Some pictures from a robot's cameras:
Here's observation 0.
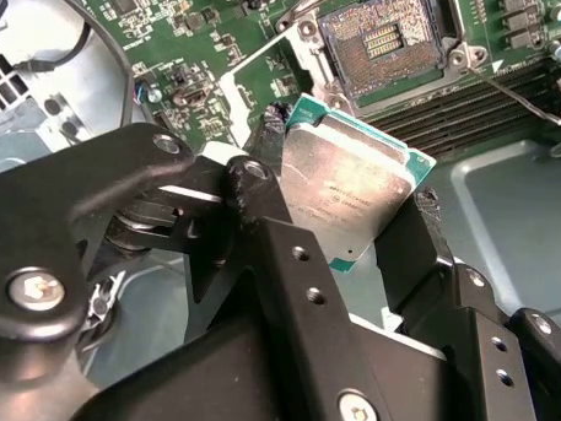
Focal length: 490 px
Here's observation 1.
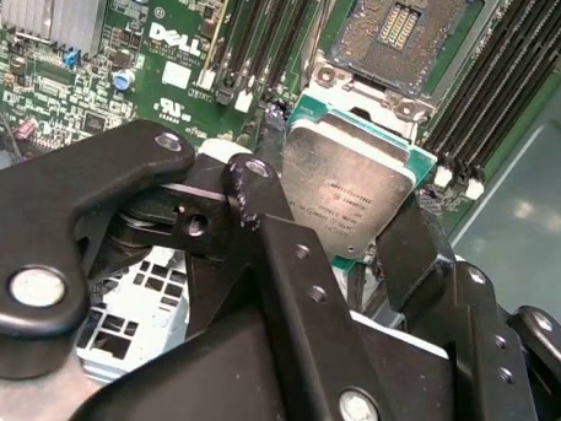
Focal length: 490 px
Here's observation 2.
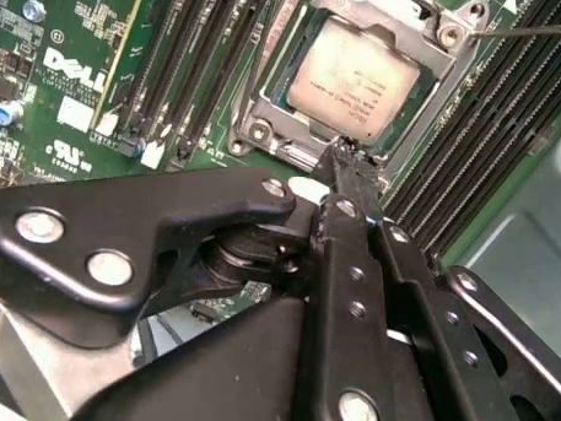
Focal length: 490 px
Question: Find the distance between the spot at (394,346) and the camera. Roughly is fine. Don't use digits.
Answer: nine centimetres

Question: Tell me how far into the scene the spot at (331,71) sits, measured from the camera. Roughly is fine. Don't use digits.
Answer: nineteen centimetres

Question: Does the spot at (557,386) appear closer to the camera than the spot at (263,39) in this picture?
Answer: yep

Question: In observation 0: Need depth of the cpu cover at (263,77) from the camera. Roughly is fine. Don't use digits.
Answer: twenty-eight centimetres

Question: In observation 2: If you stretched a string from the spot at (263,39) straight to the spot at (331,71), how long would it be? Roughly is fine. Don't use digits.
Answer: three centimetres

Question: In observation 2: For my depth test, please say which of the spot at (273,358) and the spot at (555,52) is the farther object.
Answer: the spot at (555,52)

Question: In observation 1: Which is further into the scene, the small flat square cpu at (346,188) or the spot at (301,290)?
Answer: the small flat square cpu at (346,188)

